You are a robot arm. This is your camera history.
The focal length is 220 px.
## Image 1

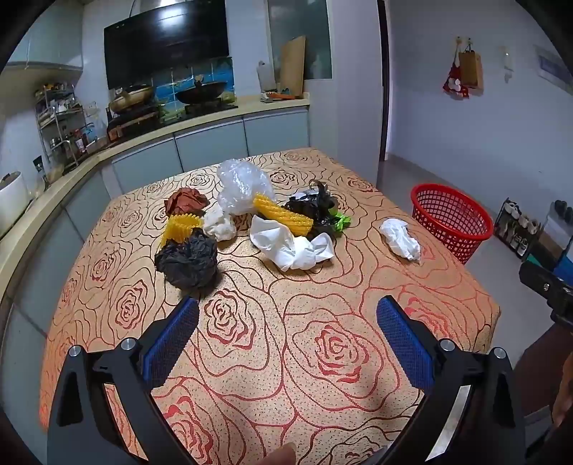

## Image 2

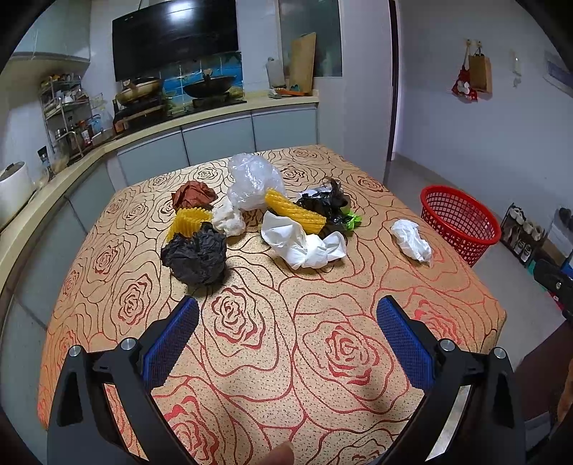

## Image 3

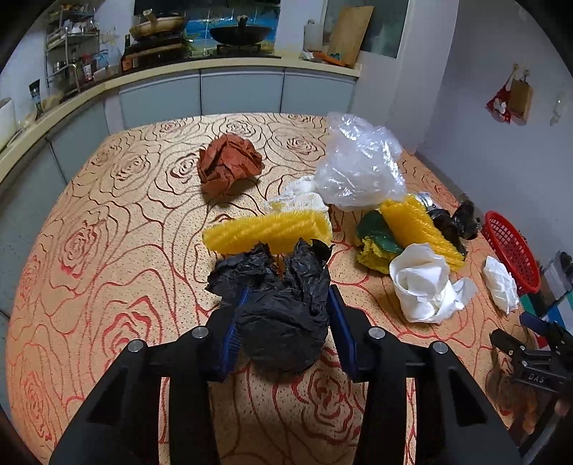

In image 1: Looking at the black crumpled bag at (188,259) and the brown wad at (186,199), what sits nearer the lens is the black crumpled bag.
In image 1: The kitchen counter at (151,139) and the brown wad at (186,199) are 31.9 in apart.
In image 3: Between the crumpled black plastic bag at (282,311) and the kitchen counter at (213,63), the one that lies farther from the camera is the kitchen counter.
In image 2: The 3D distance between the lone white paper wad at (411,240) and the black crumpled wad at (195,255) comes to 10.0 in.
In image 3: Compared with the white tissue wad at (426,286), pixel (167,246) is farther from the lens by 2.1 in.
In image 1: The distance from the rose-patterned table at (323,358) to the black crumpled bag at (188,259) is 6.6 in.
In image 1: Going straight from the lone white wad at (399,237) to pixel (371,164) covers 42.6 in.
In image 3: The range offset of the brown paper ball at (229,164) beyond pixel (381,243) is 1.6 in.
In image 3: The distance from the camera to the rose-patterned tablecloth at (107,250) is 6.3 in.
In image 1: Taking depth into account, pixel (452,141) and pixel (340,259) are 83.6 in apart.
